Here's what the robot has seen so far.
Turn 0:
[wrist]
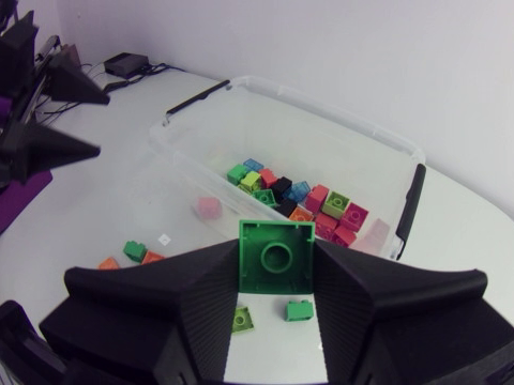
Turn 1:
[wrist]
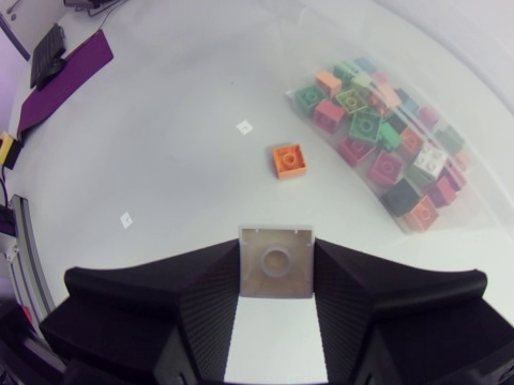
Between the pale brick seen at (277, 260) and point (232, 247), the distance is 2.1 cm.
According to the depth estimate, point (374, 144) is 19.1 cm from the camera.
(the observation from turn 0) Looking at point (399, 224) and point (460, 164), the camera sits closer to point (399, 224).
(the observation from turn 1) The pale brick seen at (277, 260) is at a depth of 9.7 cm.
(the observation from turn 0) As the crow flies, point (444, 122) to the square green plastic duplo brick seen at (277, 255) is 52.1 cm.
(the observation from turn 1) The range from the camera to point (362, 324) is 4.4 cm.
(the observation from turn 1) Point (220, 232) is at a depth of 26.8 cm.
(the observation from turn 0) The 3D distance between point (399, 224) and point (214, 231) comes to 27.4 cm.
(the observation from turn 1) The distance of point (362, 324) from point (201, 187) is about 26.1 cm.
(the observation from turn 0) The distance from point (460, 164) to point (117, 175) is 77.0 cm.
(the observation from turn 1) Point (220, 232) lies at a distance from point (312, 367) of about 18.4 cm.
